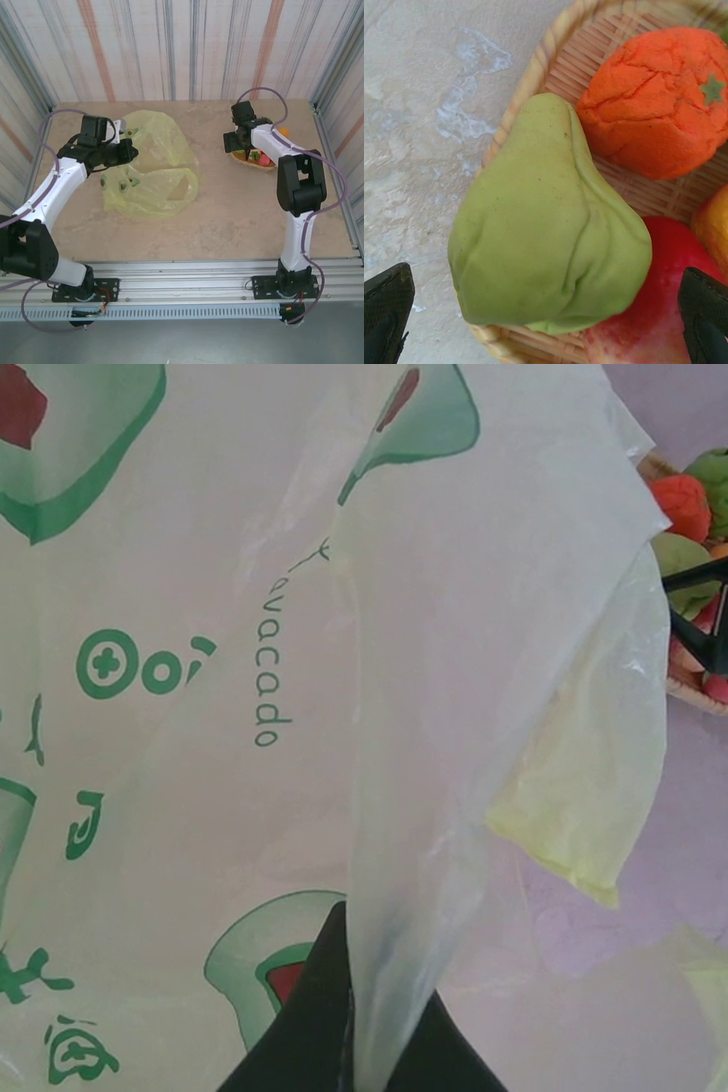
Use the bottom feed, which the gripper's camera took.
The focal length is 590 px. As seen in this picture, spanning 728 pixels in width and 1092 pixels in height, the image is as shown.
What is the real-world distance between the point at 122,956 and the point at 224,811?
7.1cm

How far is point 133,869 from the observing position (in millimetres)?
248

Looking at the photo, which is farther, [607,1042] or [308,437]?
[607,1042]

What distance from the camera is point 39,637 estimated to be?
249 millimetres

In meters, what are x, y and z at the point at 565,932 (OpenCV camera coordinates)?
(0.127, 0.129, 0.376)

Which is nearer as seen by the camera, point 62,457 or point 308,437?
point 62,457

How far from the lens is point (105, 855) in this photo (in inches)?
9.66

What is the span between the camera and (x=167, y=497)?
0.27 metres

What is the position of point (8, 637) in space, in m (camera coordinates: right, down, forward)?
(-0.148, -0.038, 0.242)

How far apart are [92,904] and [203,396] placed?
0.758ft

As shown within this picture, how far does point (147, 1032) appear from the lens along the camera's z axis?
0.781 feet

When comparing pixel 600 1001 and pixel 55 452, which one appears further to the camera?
pixel 600 1001

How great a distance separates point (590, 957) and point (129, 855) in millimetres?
297

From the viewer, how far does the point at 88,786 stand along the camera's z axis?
0.25 meters

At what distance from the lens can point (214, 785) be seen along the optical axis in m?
0.26

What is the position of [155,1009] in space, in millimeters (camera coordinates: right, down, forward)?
(-86, 116, 241)

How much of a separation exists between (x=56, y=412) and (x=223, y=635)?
0.12 m

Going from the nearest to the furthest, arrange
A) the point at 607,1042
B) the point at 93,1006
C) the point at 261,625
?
the point at 93,1006, the point at 261,625, the point at 607,1042

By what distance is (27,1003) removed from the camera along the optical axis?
22.7 cm

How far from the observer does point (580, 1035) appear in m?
0.36

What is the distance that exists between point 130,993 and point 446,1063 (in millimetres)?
219

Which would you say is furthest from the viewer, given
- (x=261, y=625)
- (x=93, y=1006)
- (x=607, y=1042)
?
(x=607, y=1042)

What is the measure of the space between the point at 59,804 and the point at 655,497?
443 mm
